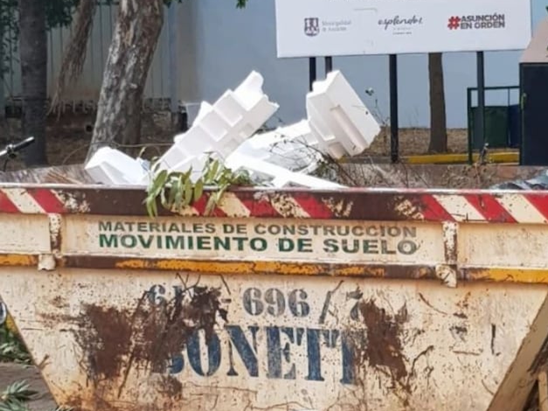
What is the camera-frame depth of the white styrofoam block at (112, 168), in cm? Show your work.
Edges: (85, 164), (148, 175)
Physical span across the line of sight ≈ 31.2 cm
Apparent span = sqrt((148 - 85)^2 + (175 - 164)^2) = 64 px
Focal length ≈ 1290 px
Depth = focal length * physical span / apparent span = 1290 * 31.2 / 64 = 628.9 cm
